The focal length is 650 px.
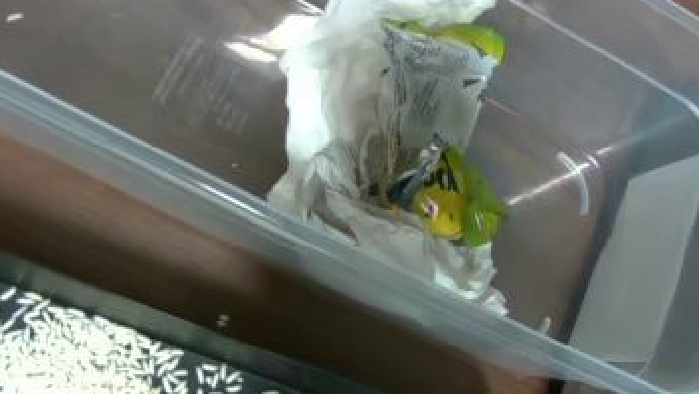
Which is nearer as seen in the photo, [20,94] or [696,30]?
[20,94]

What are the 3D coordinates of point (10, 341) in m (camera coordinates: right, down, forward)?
(-0.126, 0.054, 0.238)

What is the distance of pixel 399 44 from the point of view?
24.7 centimetres

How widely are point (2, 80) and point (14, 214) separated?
10.2cm

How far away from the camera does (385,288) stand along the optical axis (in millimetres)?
191

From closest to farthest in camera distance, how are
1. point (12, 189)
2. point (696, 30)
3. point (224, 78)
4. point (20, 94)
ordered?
point (20, 94) → point (696, 30) → point (12, 189) → point (224, 78)

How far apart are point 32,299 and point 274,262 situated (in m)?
0.093

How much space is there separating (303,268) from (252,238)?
25 millimetres

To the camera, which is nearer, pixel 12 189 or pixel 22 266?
pixel 22 266

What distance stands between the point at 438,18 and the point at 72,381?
0.196m

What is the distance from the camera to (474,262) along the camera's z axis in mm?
257

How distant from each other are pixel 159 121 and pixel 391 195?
10.7cm

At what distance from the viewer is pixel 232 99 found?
0.924 feet

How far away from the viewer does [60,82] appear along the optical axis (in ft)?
0.882

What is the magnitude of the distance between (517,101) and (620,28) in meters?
0.069

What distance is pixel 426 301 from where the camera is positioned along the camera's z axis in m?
0.183

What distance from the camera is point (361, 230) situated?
223mm

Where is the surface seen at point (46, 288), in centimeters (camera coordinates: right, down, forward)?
(-11.4, 3.4, 24.1)

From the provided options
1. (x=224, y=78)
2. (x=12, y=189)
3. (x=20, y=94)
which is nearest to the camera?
(x=20, y=94)

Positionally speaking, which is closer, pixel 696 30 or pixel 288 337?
pixel 696 30

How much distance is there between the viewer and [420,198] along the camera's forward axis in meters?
0.234

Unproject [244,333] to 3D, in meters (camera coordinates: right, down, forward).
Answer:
(-0.042, 0.056, 0.259)

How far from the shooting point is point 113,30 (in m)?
0.279
